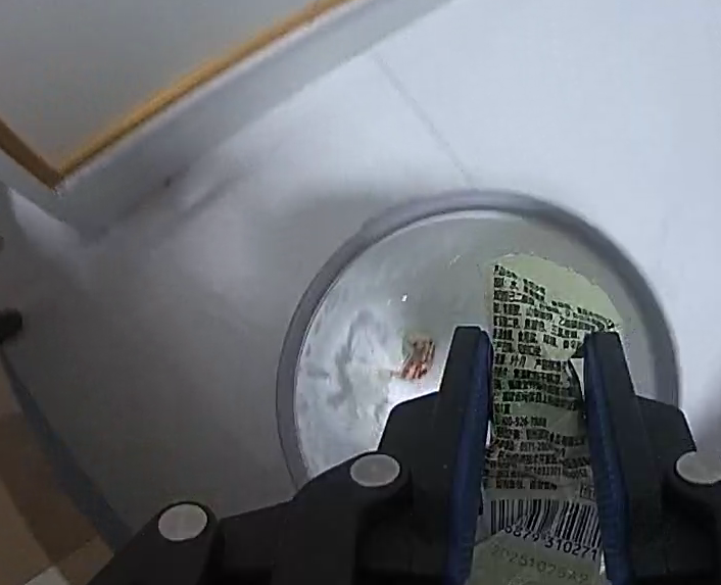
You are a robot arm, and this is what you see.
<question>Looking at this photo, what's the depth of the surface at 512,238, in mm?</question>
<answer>309 mm.</answer>
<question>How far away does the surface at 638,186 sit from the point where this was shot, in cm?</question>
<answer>53.5 cm.</answer>
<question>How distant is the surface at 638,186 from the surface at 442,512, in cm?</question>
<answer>53.8 cm.</answer>
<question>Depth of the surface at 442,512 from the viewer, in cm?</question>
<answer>7.3 cm.</answer>
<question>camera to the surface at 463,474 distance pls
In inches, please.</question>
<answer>3.1 in.</answer>
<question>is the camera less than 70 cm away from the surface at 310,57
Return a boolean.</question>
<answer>True</answer>
